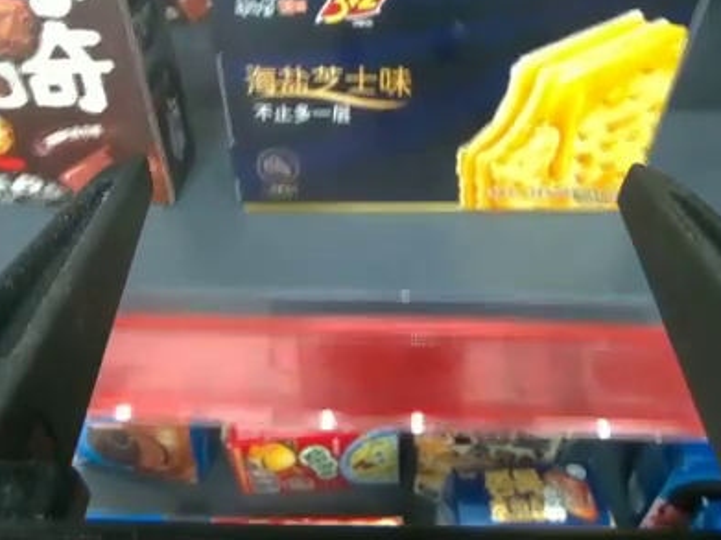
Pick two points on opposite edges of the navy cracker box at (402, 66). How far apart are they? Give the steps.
Actual size ≈ 16.3 cm
Edge pixels: (218, 66), (681, 66)
Size in the image = 681 - 218 = 463 px
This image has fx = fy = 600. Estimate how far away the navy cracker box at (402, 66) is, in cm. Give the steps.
Distance from the camera = focal length × actual size / size in the image = 600 × 16.3 / 463 = 21.1 cm
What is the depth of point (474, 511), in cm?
41.0
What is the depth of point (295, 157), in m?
0.242
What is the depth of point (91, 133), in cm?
23.7
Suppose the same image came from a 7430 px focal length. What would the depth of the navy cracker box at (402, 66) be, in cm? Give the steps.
Distance from the camera = focal length × actual size / size in the image = 7430 × 16.3 / 463 = 261.6 cm
